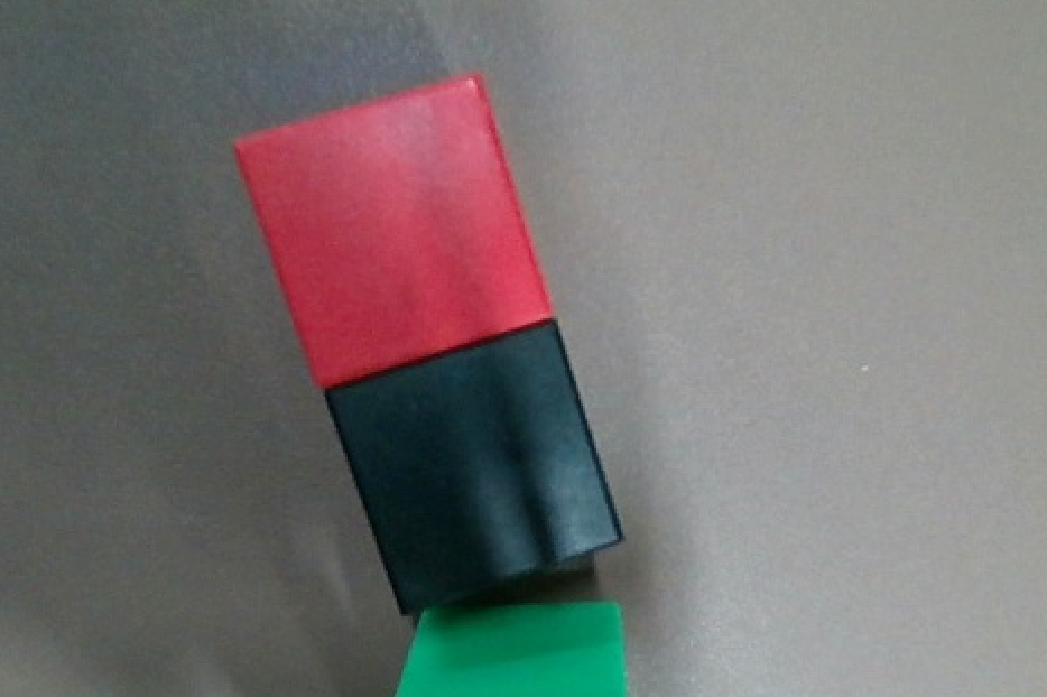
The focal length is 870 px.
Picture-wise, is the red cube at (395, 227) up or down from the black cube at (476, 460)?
up
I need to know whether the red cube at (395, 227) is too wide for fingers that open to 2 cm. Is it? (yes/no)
Yes
